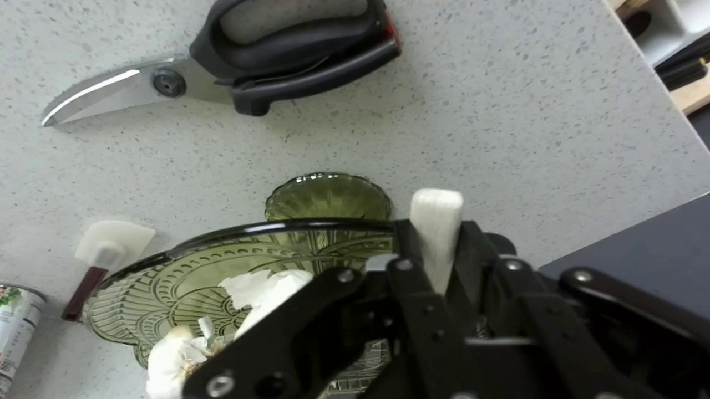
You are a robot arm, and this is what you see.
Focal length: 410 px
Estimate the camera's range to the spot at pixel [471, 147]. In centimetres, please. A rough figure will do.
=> 32 cm
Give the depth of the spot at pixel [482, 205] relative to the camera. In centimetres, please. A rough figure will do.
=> 38 cm
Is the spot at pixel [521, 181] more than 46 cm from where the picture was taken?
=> No
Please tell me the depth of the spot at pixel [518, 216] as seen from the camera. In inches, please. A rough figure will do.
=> 16 in
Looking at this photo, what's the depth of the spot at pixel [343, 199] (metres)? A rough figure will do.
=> 0.34 m
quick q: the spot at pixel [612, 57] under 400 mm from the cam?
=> Yes
